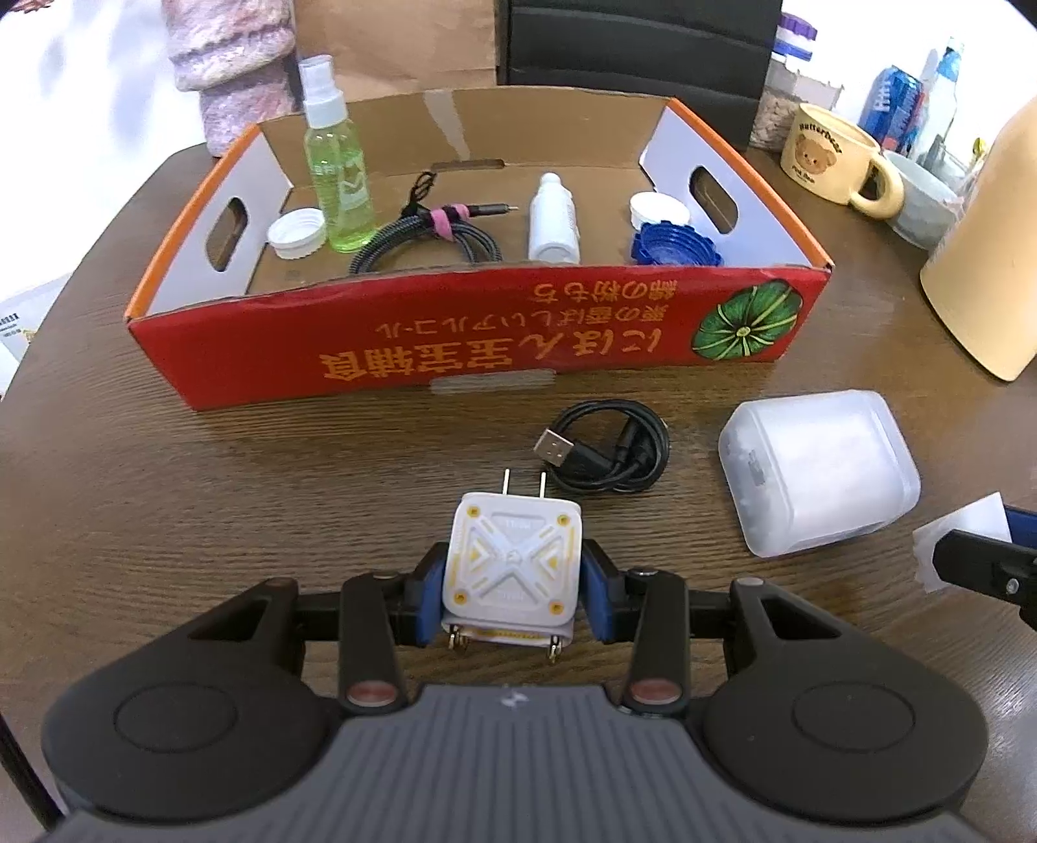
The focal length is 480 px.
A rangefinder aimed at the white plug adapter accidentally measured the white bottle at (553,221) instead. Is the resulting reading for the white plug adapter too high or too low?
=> too high
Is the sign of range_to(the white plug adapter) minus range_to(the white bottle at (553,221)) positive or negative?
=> negative
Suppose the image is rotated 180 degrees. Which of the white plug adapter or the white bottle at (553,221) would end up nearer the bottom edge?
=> the white bottle
